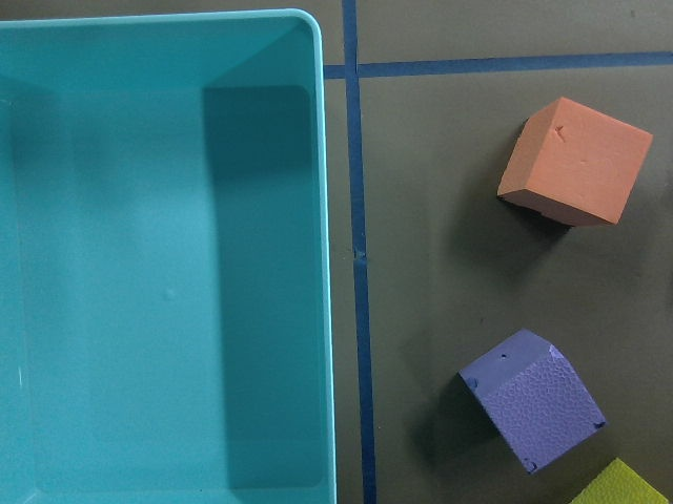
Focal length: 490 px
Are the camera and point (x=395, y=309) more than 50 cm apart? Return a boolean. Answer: False
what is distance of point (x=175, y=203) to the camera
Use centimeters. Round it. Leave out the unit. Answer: 36
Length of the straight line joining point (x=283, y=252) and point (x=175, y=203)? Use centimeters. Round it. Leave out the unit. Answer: 9
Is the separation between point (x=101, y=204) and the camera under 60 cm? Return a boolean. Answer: True
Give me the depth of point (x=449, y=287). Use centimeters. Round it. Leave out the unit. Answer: 36
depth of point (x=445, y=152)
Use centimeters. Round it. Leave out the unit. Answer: 36
